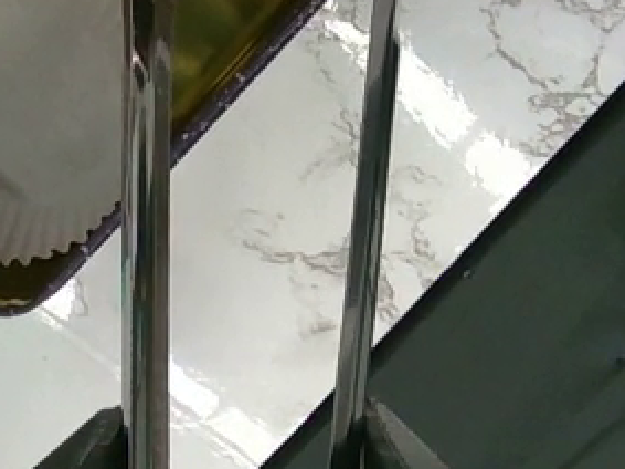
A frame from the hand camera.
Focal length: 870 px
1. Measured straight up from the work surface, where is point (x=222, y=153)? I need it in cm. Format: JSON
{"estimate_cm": 0.0}
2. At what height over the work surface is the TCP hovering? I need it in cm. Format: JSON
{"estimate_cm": 11.2}
